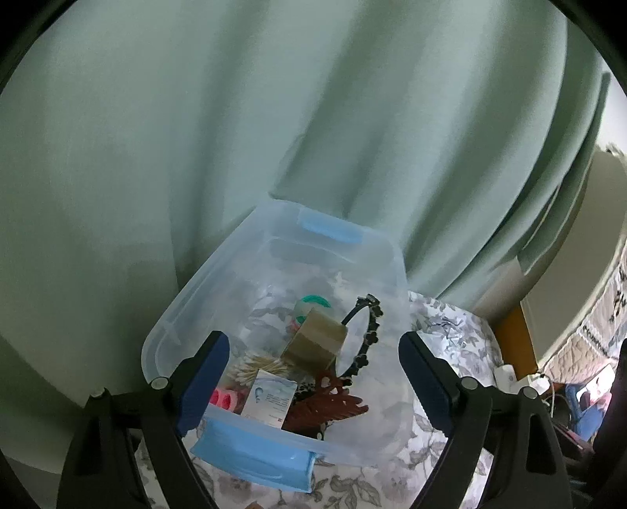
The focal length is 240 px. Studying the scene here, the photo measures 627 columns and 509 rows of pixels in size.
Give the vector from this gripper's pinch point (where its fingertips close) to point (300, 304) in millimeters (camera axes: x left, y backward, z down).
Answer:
(17, -255, 23)

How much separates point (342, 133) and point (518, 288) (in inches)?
20.53

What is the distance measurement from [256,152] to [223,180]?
63 mm

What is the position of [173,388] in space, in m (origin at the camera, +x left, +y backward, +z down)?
(0.048, -0.067, 0.042)

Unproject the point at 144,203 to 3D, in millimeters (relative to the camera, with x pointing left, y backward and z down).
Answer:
(216, -252, -85)

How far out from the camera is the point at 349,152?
321 mm

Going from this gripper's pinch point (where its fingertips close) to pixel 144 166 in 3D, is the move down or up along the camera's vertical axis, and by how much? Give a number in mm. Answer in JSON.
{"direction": "up", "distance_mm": 159}

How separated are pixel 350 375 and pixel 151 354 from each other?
0.198 metres

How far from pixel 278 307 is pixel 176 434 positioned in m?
0.353

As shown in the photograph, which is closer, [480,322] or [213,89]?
[213,89]

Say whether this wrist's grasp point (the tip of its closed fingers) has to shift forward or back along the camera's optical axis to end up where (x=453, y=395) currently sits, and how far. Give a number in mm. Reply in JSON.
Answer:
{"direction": "back", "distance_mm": 67}

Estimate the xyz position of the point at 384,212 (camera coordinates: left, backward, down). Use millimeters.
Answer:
(-120, -372, -91)

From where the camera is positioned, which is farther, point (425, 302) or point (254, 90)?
point (425, 302)

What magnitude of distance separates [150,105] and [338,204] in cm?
31.7

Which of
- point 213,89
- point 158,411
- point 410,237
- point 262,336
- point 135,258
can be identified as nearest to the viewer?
point 158,411

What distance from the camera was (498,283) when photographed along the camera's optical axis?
0.444 metres

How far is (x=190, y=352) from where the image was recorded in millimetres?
198

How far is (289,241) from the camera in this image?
37.8cm

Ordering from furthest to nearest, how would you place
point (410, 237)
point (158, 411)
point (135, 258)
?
point (410, 237) → point (135, 258) → point (158, 411)

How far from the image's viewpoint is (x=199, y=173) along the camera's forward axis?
0.321 metres

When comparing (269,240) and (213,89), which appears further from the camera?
(269,240)

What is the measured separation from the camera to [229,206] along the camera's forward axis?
35.2 centimetres

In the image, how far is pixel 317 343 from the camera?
274mm

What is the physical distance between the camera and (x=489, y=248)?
14.55 inches

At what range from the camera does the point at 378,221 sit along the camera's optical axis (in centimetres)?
38.5

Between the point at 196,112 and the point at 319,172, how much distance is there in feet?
0.695

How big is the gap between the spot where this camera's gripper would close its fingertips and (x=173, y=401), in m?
0.082
